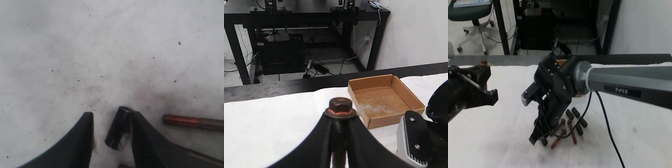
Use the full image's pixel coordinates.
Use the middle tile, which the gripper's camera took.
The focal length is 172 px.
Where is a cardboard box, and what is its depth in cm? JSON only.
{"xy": [394, 119], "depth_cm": 42.9}
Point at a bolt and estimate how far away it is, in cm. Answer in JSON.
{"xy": [342, 105], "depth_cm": 10.8}
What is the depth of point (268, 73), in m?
1.851
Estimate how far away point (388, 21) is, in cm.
139.1
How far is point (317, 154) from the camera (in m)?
0.069
